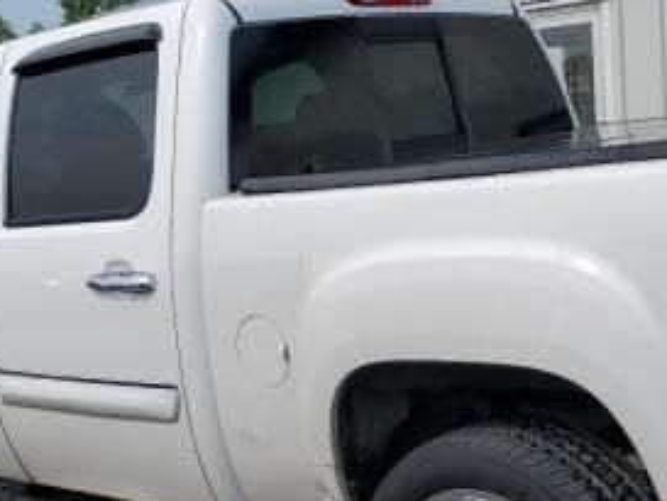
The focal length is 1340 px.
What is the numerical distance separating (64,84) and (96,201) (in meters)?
0.48

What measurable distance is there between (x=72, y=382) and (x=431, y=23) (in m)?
1.64

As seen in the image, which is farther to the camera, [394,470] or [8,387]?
[8,387]

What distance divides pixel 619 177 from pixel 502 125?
1.99m

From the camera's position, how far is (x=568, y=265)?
2759 millimetres

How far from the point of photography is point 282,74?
156 inches

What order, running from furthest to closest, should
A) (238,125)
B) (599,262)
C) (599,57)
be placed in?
(599,57) > (238,125) > (599,262)

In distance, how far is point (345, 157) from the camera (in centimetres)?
406

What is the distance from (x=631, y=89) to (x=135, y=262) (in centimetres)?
549

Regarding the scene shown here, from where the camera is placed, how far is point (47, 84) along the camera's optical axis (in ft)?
14.5

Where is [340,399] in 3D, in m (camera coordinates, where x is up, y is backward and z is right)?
(-0.37, -3.35, 0.02)

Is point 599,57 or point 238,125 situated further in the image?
point 599,57

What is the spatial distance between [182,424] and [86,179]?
2.77ft

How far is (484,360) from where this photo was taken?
294 cm

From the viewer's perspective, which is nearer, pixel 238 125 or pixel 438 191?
pixel 438 191

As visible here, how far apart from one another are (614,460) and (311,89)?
164 cm

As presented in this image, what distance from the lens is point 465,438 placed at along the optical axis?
3055 mm

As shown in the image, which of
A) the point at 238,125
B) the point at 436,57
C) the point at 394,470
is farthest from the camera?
the point at 436,57

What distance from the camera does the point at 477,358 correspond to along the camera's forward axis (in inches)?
116

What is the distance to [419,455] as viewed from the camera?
314cm

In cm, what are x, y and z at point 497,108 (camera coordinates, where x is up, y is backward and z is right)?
(49, -463, 56)

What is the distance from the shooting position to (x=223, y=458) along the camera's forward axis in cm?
373

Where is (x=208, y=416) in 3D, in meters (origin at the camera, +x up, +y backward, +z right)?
(-0.46, -3.71, -0.34)
